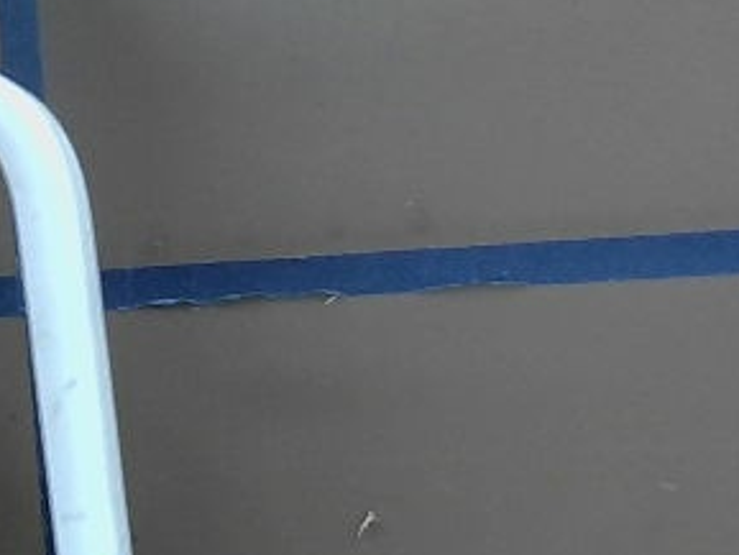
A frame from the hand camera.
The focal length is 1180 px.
Check whether the distance from the camera to the spot at pixel (x=14, y=323) is below 0.53 meters. (yes/no)
Yes.

How far from the spot at pixel (x=586, y=129) is the spot at pixel (x=456, y=203) (m)?
0.033 meters.

Depth reading at the spot at pixel (x=579, y=453) (m)?
0.278 meters.

Kindly provide the distance between the spot at pixel (x=14, y=323) and the spot at pixel (x=272, y=395). Use m.
0.066 meters.

Looking at this photo, what's the depth of the spot at pixel (x=101, y=182) (m)?
0.278 meters.

How far away from the viewer does the spot at pixel (x=456, y=203) sit (m)?
0.276 meters.

The spot at pixel (x=272, y=395) — depth (m)?
0.280 meters.

